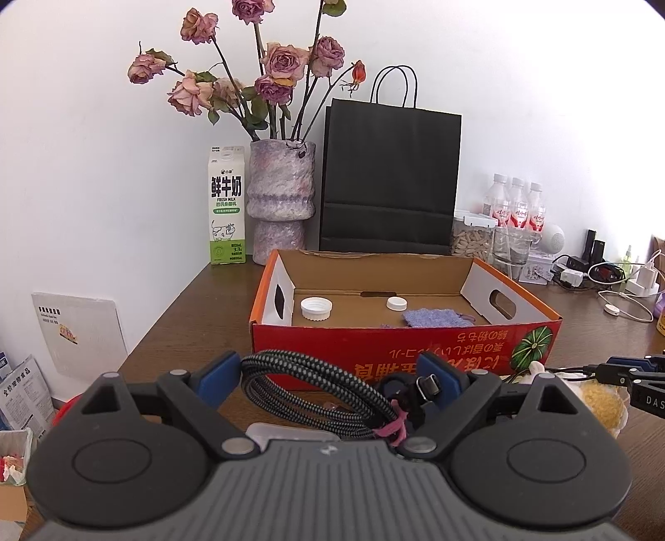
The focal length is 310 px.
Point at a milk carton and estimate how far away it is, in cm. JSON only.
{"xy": [225, 164], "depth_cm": 52.0}
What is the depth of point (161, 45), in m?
0.49
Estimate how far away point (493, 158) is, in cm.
61.9
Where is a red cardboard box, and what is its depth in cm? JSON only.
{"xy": [515, 329], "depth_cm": 25.8}
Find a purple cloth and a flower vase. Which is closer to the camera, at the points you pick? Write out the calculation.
Purple cloth: at (426, 318), depth ≈ 39.0 cm
Flower vase: at (280, 190), depth ≈ 51.2 cm
Comparison: 39.0 < 51.2
Answer: purple cloth
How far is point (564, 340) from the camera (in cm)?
35.6
